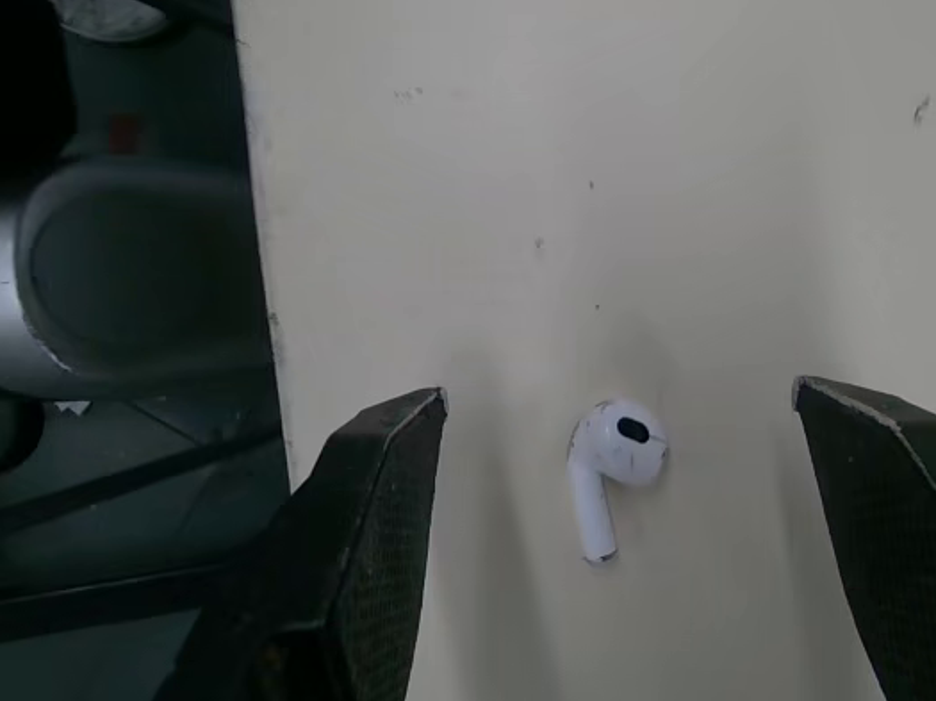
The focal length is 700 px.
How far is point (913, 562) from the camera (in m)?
0.07
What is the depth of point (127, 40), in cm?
84.3
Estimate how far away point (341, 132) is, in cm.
13.0
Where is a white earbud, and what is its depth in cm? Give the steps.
Position in the image: (619, 441)
Edges: (578, 523), (641, 405)
Size in the image = √((641 − 578)² + (523 − 405)²) = 134 px
Physical size ≈ 2.5 cm
Depth = focal length × physical size / size in the image = 700 × 2.5 / 134 = 13.1 cm
